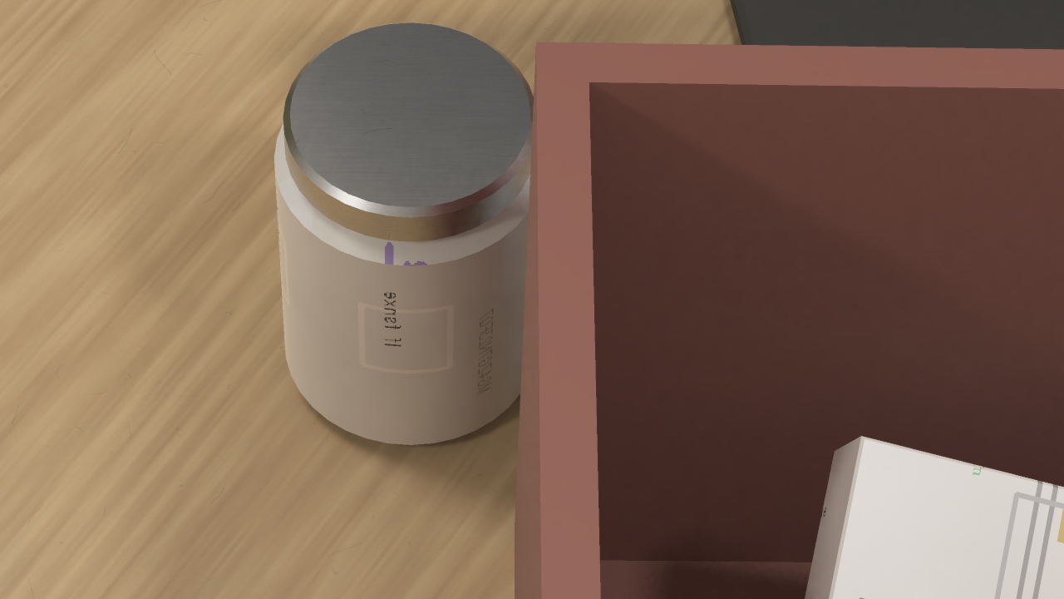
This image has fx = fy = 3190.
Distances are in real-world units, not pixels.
The distance from pixel x=608, y=432 to pixel x=880, y=509 is 10.2 cm.
The distance from pixel x=960, y=372 to the jar near x=406, y=231 is 15.8 cm.
The distance from pixel x=903, y=450 to pixel x=288, y=32 is 33.2 cm.
The distance from pixel x=613, y=368 to pixel x=816, y=416 is 6.2 cm.
The jar near x=406, y=231 has a depth from the camera of 88.9 cm.
